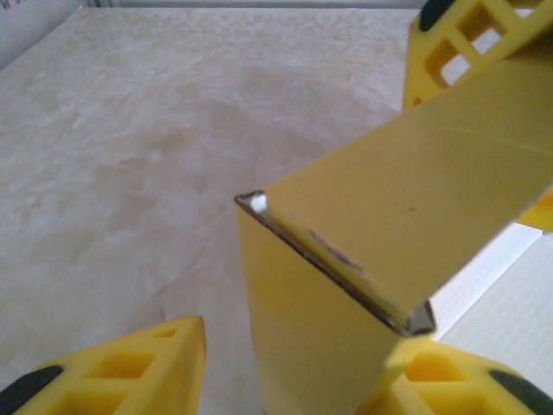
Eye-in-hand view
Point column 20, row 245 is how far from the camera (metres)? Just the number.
0.208
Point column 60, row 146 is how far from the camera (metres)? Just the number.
0.278
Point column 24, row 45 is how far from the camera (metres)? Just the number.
0.426
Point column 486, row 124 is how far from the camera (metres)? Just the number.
0.065
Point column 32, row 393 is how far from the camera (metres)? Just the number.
0.056
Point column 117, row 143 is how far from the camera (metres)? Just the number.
0.279
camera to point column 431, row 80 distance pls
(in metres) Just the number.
0.100
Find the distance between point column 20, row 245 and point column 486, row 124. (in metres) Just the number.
0.247
